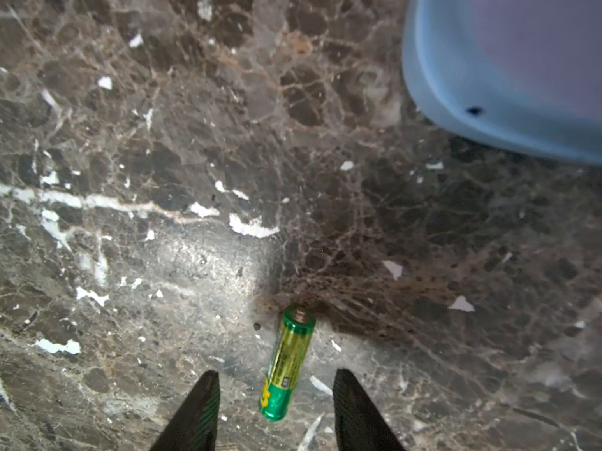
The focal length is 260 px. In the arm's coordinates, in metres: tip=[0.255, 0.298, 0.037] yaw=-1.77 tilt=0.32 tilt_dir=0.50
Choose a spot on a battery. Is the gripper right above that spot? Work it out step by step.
Battery: pixel (286, 362)
Going straight down, the gripper lands at: (282, 357)
Offset right in the picture ≈ 0.002 m
Offset up in the picture ≈ -0.002 m
Picture right, in the arm's axes = (cos(yaw), sin(yaw)) = (cos(-1.77), sin(-1.77)) = (-0.198, -0.980)
Picture up, in the arm's axes = (-sin(yaw), cos(yaw)) = (0.980, -0.198)
Move = offset right × picture right + offset up × picture up = 0.002 × (-0.198, -0.980) + (-0.002) × (0.980, -0.198) = (-0.002, -0.002) m
Target = tip + move = (0.255, 0.298) + (-0.002, -0.002) = (0.253, 0.296) m
Length of the move = √((-0.002)² + (-0.002)²) = 0.003 m
Lined up (within 0.02 m)? 0.003 < 0.02, so yes
